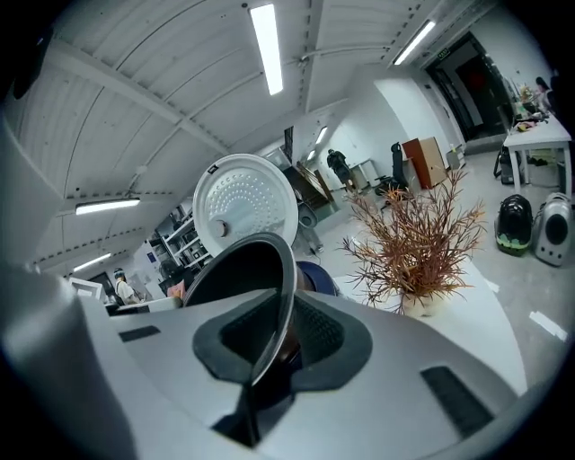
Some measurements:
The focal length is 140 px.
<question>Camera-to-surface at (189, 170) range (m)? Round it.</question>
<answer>Roughly 2.6 m from the viewpoint.</answer>
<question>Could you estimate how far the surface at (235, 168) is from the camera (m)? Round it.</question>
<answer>0.3 m, roughly.</answer>
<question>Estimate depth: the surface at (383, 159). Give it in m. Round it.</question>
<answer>Its depth is about 2.7 m.</answer>
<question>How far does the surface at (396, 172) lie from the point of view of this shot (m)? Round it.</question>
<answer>The depth is 2.0 m.</answer>
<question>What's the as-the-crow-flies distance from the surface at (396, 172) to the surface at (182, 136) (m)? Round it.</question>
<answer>~3.8 m</answer>
